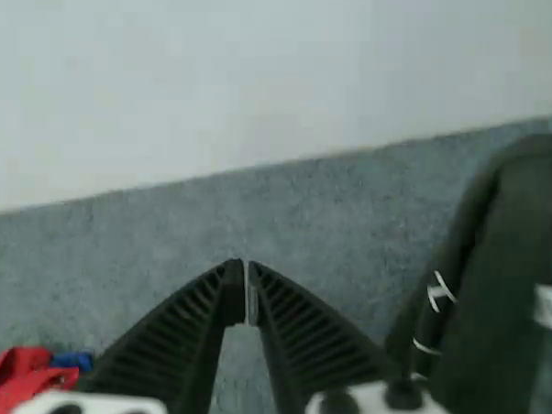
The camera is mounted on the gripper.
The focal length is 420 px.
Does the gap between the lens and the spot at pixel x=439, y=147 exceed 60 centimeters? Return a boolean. False
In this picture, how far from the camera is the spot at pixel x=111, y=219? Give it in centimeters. ~41 centimeters.
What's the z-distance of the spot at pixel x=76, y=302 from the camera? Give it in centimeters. ~36 centimeters.
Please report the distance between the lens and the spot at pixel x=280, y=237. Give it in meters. ~0.41 meters.
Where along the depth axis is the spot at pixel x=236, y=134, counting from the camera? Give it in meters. ~0.49 meters.
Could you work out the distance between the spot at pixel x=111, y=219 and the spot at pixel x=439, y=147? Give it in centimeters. ~38 centimeters.
